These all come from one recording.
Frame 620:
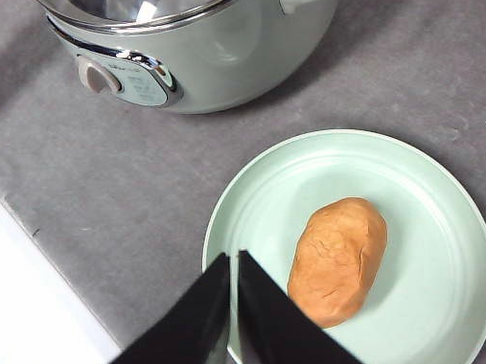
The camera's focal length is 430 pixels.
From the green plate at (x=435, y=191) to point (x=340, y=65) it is 138 millimetres.
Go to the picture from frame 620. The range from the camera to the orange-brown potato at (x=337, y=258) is 280 millimetres.
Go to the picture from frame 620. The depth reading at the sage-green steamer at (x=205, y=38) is 284 millimetres.
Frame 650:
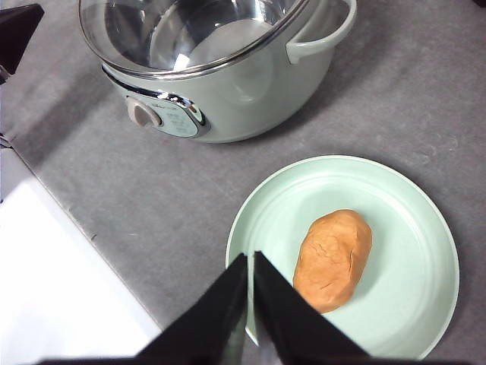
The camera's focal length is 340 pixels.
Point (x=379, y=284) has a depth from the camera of 310 millimetres.
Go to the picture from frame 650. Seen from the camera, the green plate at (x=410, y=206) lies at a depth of 317 millimetres.
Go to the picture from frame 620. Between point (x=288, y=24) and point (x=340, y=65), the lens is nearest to point (x=288, y=24).
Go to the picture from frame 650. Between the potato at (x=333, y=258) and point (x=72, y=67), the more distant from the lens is point (x=72, y=67).
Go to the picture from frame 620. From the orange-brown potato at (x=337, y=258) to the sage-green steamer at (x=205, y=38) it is 167 millimetres.
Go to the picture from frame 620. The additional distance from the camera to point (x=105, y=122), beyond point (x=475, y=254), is 123 millimetres.
